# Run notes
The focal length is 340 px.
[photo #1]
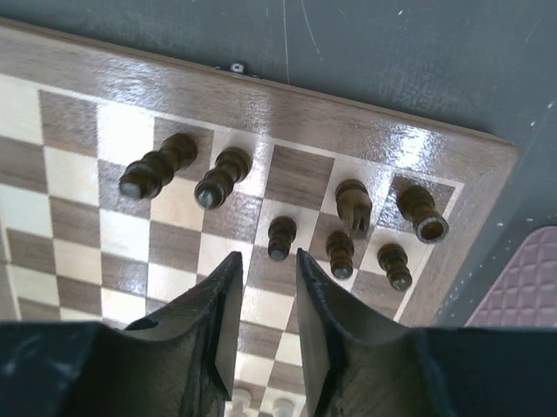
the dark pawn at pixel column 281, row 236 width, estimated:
1.4 centimeters
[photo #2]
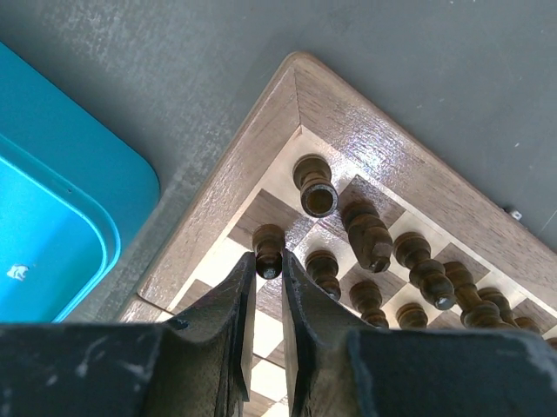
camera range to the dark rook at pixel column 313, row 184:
12.0 centimeters
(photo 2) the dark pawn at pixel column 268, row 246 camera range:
14.8 centimeters
